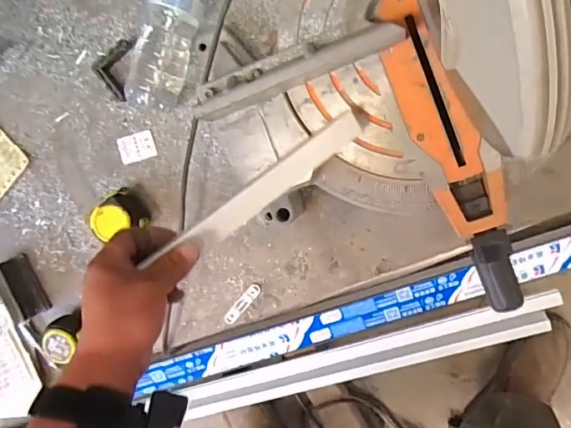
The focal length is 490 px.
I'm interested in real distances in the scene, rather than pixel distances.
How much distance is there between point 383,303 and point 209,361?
0.331m

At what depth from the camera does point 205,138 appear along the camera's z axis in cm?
63.7

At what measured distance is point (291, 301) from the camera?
2.083 ft

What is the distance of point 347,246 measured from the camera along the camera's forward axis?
23.93 inches

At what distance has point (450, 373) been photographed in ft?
3.012

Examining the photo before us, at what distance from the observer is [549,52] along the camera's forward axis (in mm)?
199

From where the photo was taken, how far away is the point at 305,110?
0.527m

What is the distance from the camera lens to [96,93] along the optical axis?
0.657m

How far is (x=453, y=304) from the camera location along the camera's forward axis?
0.839 m

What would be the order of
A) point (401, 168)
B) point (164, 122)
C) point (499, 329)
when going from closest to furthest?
point (401, 168) < point (164, 122) < point (499, 329)

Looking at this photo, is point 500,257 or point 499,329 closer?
point 500,257

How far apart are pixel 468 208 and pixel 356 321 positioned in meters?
0.386

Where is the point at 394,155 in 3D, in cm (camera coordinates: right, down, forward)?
(11.7, -6.3, 51.7)

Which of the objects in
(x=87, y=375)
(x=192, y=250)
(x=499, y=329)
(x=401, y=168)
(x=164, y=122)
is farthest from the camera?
(x=499, y=329)

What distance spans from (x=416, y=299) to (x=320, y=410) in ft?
0.901

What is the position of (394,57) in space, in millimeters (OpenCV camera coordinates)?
(115, -164, 505)

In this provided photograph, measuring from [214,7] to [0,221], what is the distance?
0.428 m

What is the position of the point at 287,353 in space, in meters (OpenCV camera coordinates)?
(0.004, 0.252, 0.893)

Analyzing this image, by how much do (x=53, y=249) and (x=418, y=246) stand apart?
49.4cm

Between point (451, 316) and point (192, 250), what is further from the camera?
point (451, 316)

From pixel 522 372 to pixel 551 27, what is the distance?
30.51 inches

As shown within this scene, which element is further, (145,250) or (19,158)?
(19,158)

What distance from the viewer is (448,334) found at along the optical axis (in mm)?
855
